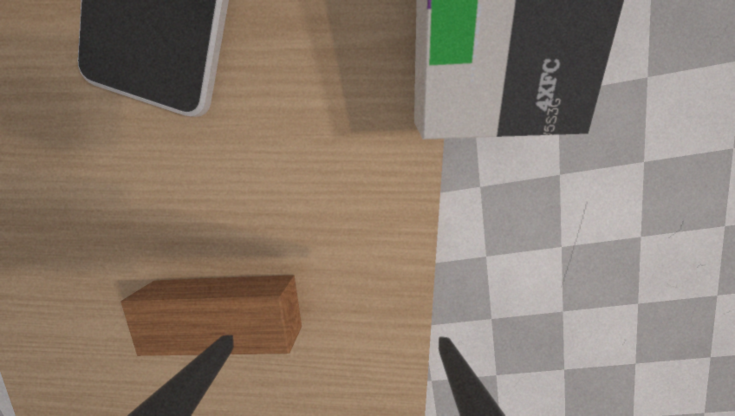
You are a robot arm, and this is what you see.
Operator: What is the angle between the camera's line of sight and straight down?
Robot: 14 degrees.
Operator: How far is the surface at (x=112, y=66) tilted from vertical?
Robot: 90 degrees.
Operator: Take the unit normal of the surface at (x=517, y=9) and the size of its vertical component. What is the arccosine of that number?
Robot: 11 degrees.
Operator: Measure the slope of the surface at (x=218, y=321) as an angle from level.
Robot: 0 degrees.
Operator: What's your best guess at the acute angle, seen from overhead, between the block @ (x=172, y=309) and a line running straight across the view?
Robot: 4 degrees.
